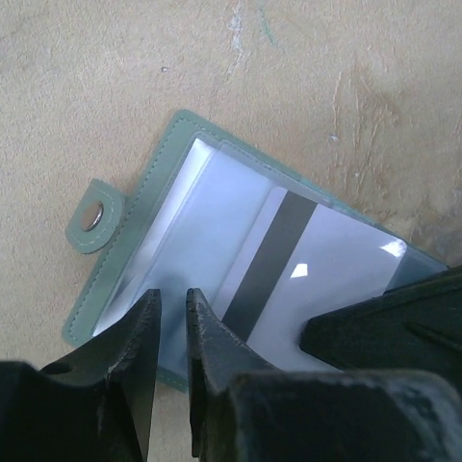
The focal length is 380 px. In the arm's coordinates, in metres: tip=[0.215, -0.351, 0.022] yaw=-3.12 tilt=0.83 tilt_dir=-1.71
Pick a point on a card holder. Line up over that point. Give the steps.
Card holder: at (221, 220)
Going straight down, the gripper lands at: (171, 295)
Error right in the image: about 0.020 m
Error up in the image: about 0.030 m
Image right, in the arm's axes = (cos(yaw), sin(yaw)) = (cos(-3.12), sin(-3.12)) = (-1.000, -0.022)
Image up, in the arm's axes = (-sin(yaw), cos(yaw)) = (0.022, -1.000)
Move = error right * image right + error up * image up = 0.020 * (-1.000, -0.022) + 0.030 * (0.022, -1.000) = (-0.019, -0.030) m
Goal = tip + move = (0.215, -0.351) + (-0.019, -0.030) = (0.196, -0.381) m
Distance to move = sqrt((-0.019)^2 + (-0.030)^2) = 0.036 m
Lined up to begin with (within 0.02 m)? 0.036 >= 0.02, so no
